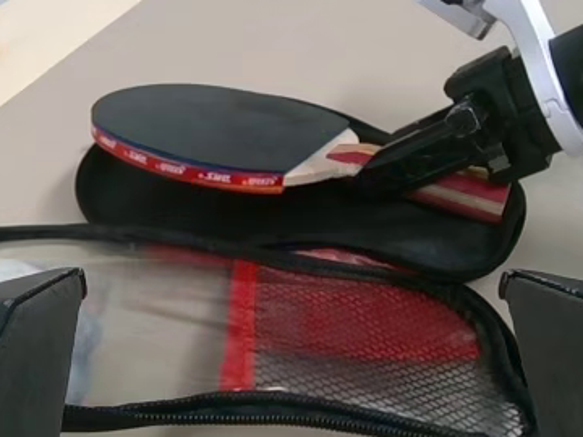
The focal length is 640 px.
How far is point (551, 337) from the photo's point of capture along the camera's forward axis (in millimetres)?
93

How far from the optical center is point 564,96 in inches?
11.17

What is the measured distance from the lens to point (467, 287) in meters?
0.305

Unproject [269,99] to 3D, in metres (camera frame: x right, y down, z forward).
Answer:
(-0.015, -0.079, 0.426)

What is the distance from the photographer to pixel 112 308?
0.322 metres

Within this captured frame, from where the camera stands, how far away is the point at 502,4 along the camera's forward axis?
0.293 metres

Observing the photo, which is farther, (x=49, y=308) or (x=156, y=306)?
(x=156, y=306)

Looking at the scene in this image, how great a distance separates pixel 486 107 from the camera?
306 millimetres

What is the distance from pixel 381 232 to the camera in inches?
13.49

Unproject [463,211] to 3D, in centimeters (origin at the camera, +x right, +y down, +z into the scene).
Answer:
(8.9, -0.4, 34.3)

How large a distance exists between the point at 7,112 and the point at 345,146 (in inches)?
12.77

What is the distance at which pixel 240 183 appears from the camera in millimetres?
328

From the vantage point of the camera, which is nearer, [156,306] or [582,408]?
[582,408]

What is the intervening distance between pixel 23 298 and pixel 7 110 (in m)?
0.514

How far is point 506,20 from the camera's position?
0.293 m

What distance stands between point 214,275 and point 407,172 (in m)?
0.114

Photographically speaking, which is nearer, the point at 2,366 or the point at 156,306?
the point at 2,366

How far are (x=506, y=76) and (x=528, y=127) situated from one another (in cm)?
2.5

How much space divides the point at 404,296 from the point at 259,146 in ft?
0.385

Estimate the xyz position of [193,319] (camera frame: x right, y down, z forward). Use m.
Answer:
(-0.049, 0.050, 0.314)

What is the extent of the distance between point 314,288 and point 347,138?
0.109m
